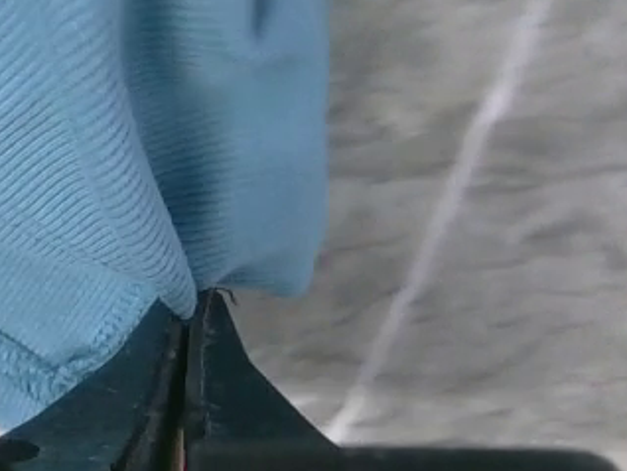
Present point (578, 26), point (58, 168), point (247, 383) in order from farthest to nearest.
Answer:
1. point (578, 26)
2. point (58, 168)
3. point (247, 383)

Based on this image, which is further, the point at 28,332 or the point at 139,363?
the point at 28,332

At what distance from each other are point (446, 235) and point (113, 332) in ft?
0.233

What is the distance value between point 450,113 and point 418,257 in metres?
0.030

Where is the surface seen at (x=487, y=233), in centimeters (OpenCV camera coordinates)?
(3.5, 0.0, 16.4)

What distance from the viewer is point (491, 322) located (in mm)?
171

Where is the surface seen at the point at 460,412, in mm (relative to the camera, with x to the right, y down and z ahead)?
(32, 39, 177)

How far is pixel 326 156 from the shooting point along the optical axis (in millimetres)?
153

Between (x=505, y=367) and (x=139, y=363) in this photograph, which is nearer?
(x=139, y=363)

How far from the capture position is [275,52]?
13.5 cm

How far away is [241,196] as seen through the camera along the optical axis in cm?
14.1

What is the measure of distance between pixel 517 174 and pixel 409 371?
4.8 cm

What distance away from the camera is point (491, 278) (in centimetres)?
16.7

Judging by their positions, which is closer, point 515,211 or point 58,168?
point 58,168

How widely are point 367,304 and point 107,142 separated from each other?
0.069 metres

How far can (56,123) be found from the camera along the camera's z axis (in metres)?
0.127

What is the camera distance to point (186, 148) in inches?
5.39

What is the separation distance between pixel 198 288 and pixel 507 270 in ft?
0.217

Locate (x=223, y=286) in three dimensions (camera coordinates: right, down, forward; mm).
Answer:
(-18, 10, 152)

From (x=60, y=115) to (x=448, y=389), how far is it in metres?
0.102

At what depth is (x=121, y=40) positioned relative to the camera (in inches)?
4.77

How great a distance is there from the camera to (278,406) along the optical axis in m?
0.091

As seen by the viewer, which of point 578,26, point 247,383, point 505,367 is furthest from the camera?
point 505,367
